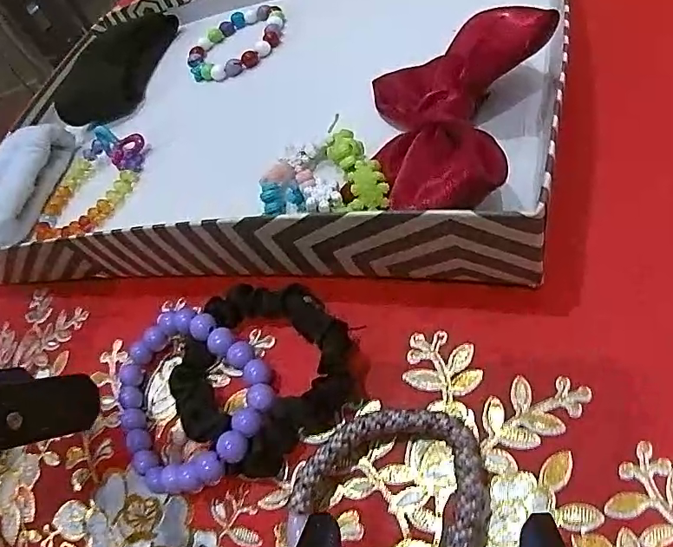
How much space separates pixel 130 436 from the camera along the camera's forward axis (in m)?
0.175

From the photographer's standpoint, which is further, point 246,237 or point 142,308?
point 142,308

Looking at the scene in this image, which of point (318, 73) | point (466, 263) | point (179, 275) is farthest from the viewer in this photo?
point (318, 73)

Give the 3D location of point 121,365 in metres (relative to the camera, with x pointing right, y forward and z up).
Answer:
(-0.088, 0.203, -0.033)

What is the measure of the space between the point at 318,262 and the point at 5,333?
0.634 feet

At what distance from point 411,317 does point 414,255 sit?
0.88 inches

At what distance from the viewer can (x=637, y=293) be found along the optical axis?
0.148m

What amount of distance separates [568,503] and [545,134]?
13.1 cm

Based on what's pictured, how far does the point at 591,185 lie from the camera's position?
176 millimetres

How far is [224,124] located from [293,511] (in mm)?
194

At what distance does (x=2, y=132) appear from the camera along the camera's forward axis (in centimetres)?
148.5

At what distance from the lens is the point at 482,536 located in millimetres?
124

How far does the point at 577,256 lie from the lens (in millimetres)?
162

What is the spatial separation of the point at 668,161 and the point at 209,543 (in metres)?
0.211

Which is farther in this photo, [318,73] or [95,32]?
[95,32]

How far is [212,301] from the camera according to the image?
7.47 inches

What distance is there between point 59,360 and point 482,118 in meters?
0.208

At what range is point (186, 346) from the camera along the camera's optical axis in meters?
0.186

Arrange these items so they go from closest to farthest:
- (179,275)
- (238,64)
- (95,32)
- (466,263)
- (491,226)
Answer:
(491,226) < (466,263) < (179,275) < (238,64) < (95,32)

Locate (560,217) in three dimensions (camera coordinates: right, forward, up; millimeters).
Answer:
(76, 173, 22)

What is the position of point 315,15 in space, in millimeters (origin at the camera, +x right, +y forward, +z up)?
(-18, 300, 159)

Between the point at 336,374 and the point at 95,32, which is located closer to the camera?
the point at 336,374

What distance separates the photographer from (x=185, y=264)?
20.0cm
